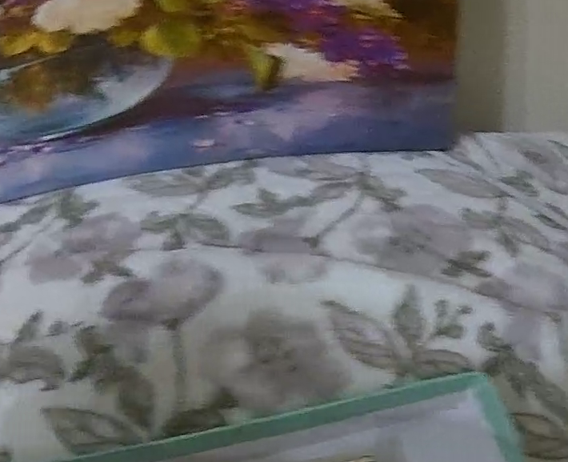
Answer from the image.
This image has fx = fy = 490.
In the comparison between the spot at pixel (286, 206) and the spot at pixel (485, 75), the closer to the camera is the spot at pixel (286, 206).
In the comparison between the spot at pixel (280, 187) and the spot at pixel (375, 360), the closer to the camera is the spot at pixel (375, 360).
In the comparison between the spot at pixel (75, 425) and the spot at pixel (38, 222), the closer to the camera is the spot at pixel (75, 425).
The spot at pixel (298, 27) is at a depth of 12.2 in.
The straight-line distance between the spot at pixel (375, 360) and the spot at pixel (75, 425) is 6.1 in.
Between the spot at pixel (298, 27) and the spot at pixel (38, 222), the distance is 8.8 in.
